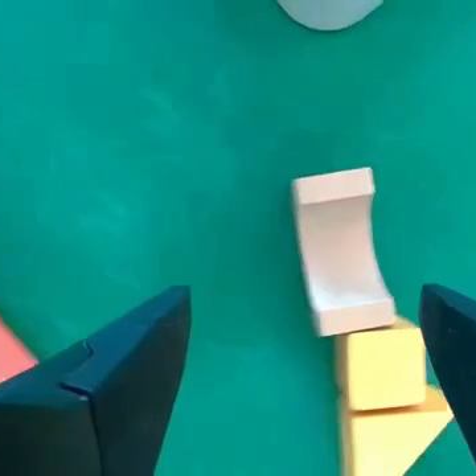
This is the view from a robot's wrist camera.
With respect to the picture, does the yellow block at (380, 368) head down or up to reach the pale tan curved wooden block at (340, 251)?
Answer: Up
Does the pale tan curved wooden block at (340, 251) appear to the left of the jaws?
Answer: No
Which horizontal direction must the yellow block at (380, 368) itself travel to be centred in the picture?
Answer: Left
